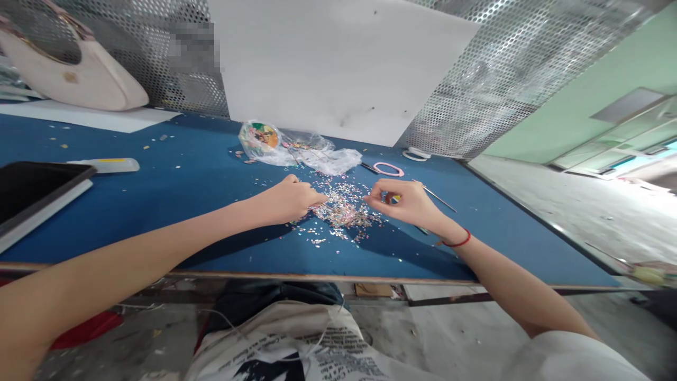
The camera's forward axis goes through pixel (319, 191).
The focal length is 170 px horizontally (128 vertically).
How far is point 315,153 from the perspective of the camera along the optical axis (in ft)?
1.58

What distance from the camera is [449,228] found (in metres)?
0.24

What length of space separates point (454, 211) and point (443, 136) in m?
0.46

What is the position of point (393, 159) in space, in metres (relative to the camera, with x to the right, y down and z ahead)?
(0.251, -0.146, 0.572)

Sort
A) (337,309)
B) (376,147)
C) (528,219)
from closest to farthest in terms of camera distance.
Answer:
(337,309) < (528,219) < (376,147)

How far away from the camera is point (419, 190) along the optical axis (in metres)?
0.24

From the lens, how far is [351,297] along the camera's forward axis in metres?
0.93

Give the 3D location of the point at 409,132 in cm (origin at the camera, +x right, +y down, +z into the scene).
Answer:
(34.0, -30.1, 63.6)

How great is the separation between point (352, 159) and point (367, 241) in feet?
0.86

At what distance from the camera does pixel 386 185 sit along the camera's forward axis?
25.4 centimetres

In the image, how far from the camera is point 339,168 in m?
0.43

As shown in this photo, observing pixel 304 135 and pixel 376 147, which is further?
pixel 376 147

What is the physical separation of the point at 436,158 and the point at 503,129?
282 mm

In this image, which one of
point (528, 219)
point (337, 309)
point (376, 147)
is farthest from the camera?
point (376, 147)

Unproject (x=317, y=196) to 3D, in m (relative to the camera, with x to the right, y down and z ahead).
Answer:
(-0.003, 0.008, 0.261)

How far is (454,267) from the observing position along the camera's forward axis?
0.873 feet

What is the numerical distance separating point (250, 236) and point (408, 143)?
28.66 inches

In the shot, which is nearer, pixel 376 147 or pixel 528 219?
pixel 528 219

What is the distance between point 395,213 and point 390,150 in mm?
504

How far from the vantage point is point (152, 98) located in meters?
0.54

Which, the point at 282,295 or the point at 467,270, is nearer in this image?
the point at 467,270

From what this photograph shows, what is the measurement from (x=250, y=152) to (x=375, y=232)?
0.35 metres

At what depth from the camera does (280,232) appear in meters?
0.26
